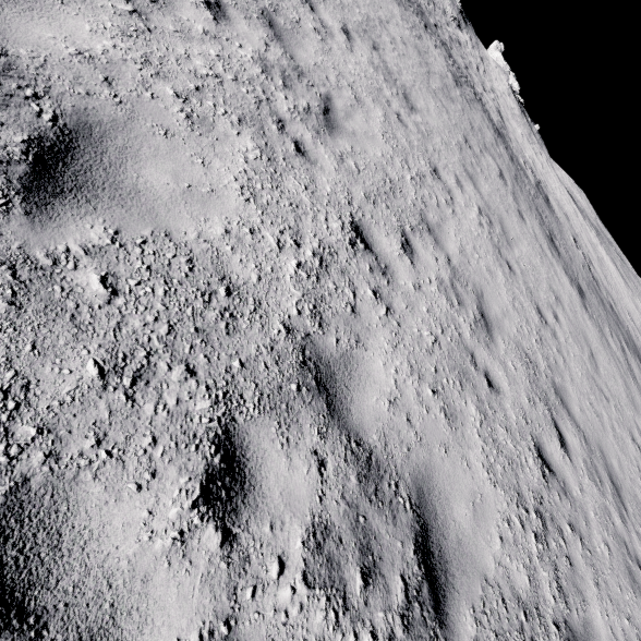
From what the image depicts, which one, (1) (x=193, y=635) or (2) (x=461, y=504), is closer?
(1) (x=193, y=635)

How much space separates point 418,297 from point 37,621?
14.4ft

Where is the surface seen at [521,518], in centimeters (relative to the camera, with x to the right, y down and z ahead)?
(233, 229, 395)

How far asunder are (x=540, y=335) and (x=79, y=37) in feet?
27.7

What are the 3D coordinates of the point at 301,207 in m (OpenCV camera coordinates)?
(-0.21, -1.28, 3.98)

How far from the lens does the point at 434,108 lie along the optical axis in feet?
31.5

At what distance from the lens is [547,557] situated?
154 inches

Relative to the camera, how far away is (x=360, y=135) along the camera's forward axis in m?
5.91

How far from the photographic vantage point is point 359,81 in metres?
6.94

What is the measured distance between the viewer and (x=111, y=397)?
1985mm

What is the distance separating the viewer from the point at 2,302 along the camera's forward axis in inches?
74.1

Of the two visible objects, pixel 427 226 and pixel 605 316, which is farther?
pixel 605 316

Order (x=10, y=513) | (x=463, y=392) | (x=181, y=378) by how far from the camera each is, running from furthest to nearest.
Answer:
1. (x=463, y=392)
2. (x=181, y=378)
3. (x=10, y=513)

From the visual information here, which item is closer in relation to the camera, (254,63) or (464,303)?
(254,63)

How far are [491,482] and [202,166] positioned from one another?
452cm

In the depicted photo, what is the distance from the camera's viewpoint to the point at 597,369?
29.8 ft

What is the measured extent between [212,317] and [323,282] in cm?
135

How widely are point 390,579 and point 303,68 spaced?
680 cm

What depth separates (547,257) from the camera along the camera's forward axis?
10.9m

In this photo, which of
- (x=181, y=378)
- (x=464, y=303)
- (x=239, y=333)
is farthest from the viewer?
(x=464, y=303)

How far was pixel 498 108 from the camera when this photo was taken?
20531 mm

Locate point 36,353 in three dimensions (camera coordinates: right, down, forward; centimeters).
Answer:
(-148, 17, 187)

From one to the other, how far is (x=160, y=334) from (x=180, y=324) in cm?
16
